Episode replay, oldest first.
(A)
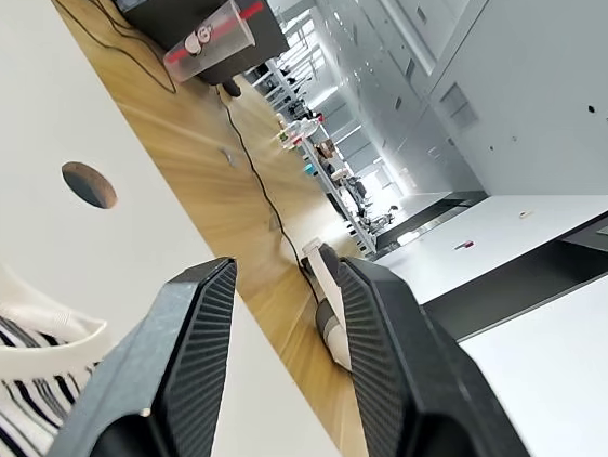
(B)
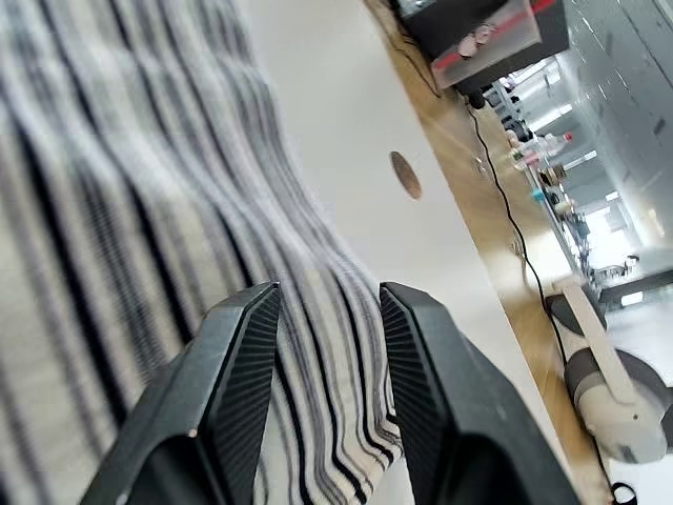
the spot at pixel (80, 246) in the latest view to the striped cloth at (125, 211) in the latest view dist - 1.6 centimetres
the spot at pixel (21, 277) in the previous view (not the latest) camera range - 18.3 centimetres
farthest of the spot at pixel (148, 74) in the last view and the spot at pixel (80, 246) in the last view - The spot at pixel (148, 74) in the last view
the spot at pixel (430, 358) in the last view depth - 6.1 centimetres
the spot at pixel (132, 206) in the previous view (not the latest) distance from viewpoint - 31.0 centimetres
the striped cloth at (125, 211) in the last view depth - 9.3 centimetres
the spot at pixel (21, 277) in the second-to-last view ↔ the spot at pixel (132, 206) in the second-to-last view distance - 13.6 centimetres
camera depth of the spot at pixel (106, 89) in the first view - 39.0 centimetres
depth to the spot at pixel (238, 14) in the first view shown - 59.2 centimetres
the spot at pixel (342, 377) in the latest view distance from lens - 13.2 centimetres
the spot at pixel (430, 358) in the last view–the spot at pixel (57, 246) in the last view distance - 9.2 centimetres
